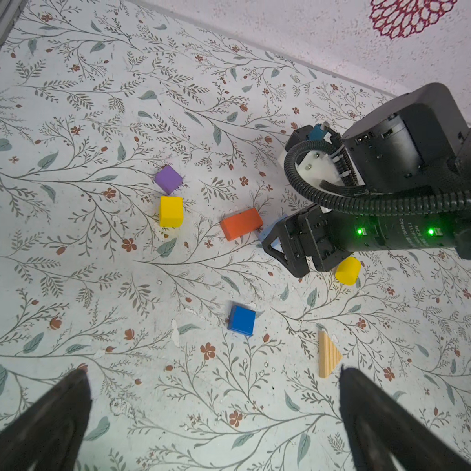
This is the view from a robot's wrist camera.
Input: Of the yellow cube @ (170, 207) and the purple block @ (167, 179), which would the gripper's fingertips have to travel farther to reach?
Output: The purple block
Input: To align with the stationary gripper, must the blue cube @ (241, 316) move right? Return a boolean.
Output: False
Input: Going by the picture alone, is the blue cube @ (241, 316) up or down from the yellow cube @ (170, 207)? One word.
Output: Down
